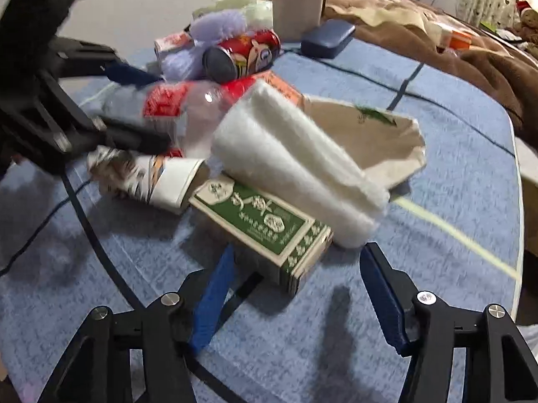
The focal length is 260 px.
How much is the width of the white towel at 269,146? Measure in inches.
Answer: 1.6
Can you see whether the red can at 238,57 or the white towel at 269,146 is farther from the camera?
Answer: red can
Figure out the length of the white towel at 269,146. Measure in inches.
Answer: 3.9
